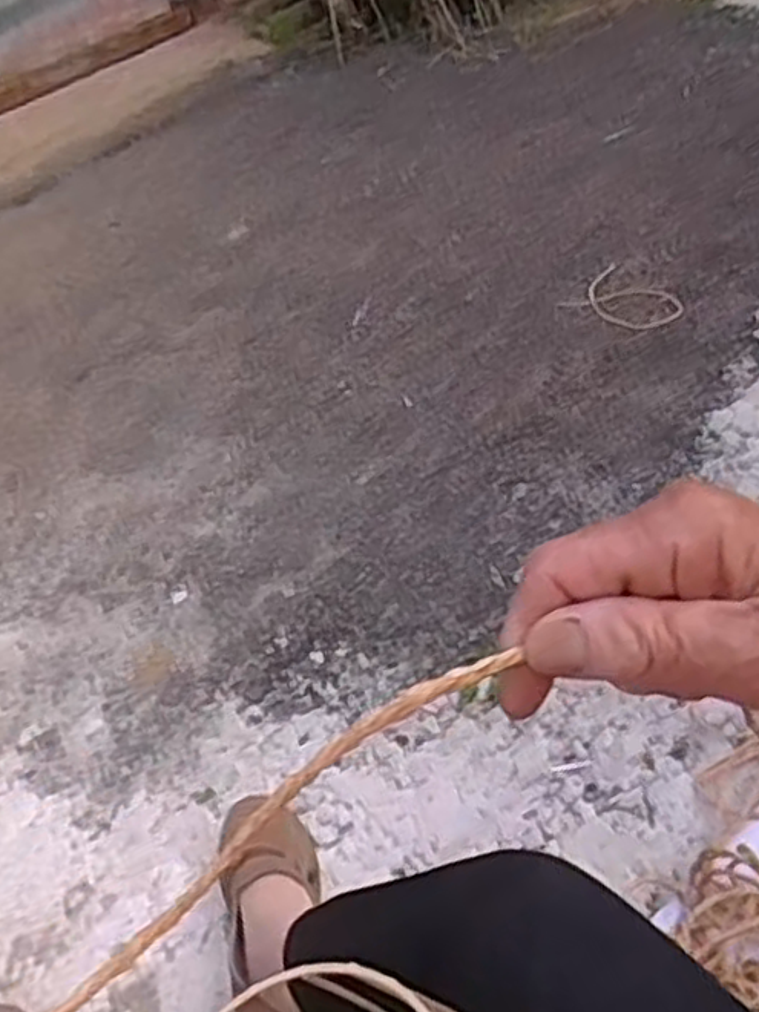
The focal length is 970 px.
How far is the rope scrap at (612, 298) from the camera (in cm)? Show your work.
Endpoints: (559, 305), (686, 311)
True size ≈ 20.8 cm
Size in pixels = √((686 - 559)² + (311 - 305)²) = 127 px
Depth = focal length × true size / size in pixels = 970 × 20.8 / 127 = 158.9 cm
